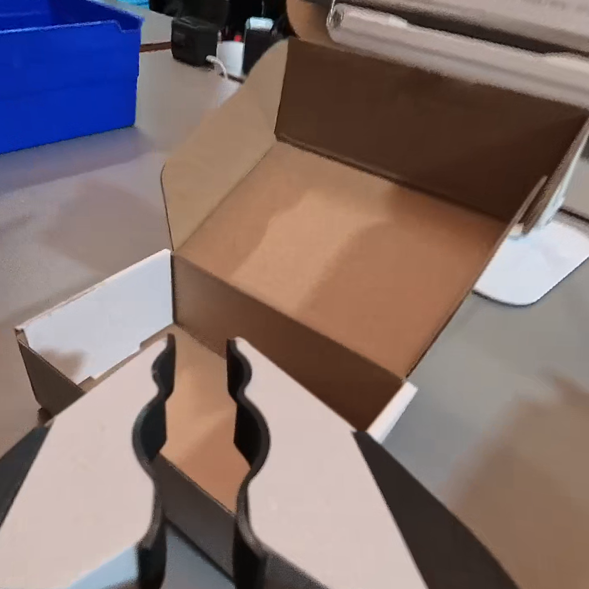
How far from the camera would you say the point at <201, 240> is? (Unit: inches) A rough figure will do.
10

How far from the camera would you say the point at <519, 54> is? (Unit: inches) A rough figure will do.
12

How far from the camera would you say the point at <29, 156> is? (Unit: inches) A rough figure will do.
18

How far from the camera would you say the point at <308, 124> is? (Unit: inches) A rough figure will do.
11

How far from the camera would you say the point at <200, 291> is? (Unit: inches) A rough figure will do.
10

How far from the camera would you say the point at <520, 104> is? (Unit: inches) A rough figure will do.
9

